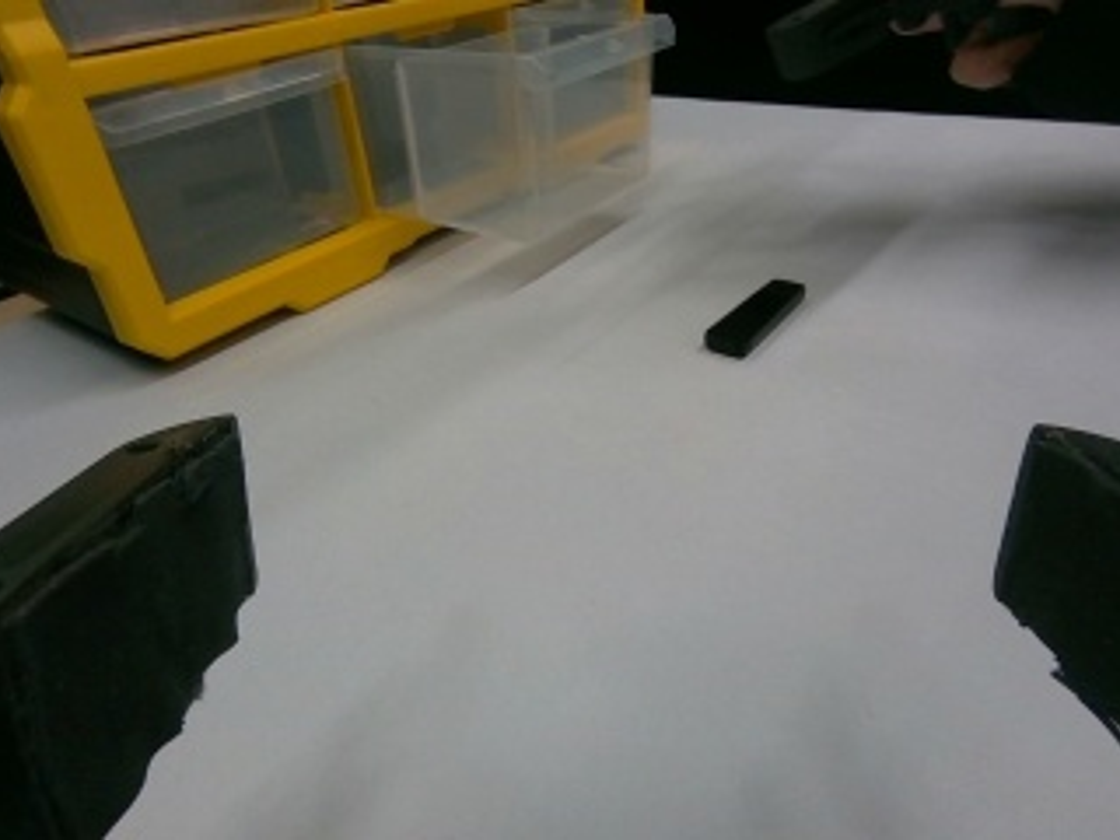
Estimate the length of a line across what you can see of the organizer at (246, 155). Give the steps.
Physical span ≈ 28.2 cm
Edge pixels: (22, 178), (642, 178)
Span in the image = 642 - 22 = 620 px
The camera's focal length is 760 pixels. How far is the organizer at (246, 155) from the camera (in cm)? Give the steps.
Distance = focal length * physical span / span in the image = 760 * 28.2 / 620 = 34.6 cm
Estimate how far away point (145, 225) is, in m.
0.303
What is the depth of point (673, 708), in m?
0.171
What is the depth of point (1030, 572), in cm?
8.6
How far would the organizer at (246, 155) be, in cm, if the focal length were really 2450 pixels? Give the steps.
Distance = focal length * physical span / span in the image = 2450 * 28.2 / 620 = 111.4 cm
